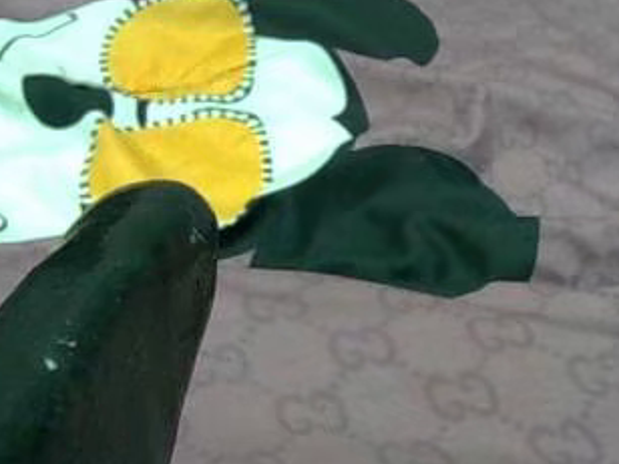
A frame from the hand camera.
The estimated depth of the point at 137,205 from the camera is nine centimetres.
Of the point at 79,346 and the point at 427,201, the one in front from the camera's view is the point at 79,346.
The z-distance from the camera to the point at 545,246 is twenty-seven centimetres.
